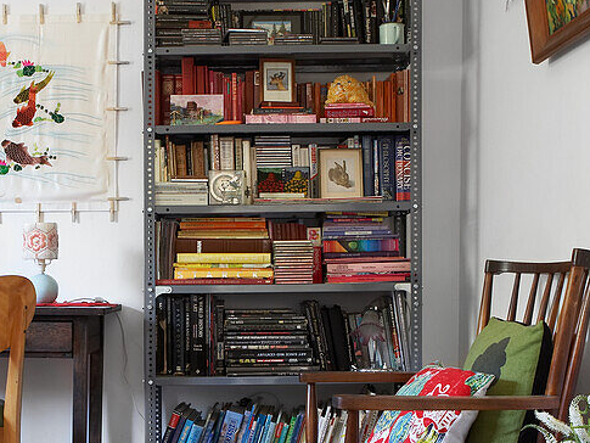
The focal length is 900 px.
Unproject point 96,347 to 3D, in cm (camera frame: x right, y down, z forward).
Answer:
(-71, 45, 317)

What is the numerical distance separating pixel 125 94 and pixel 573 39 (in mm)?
1698

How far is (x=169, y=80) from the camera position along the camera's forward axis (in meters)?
3.37

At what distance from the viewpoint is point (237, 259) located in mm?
3178

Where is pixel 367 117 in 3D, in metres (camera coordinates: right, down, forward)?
(0.26, -0.37, 3.36)

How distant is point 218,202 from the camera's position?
10.5ft

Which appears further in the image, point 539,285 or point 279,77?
point 279,77

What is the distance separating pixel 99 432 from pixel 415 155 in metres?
1.50

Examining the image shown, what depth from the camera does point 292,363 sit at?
3.19 m

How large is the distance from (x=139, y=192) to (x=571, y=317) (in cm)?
181

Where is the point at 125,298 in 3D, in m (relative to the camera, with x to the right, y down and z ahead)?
(-0.65, 0.30, 3.44)

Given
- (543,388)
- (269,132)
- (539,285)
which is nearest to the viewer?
(543,388)

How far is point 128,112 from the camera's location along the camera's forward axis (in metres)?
3.50

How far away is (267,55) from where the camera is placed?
3.33 meters

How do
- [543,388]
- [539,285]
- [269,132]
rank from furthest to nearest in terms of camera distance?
[269,132]
[539,285]
[543,388]

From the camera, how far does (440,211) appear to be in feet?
11.7

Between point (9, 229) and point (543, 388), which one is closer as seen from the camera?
point (543, 388)

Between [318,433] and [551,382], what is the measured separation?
1.02m

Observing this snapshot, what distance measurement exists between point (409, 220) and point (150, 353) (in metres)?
1.02

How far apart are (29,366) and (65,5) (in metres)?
1.40

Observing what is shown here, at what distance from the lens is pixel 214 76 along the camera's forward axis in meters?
3.35

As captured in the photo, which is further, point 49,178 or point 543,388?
point 49,178

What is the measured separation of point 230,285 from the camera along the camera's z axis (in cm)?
314
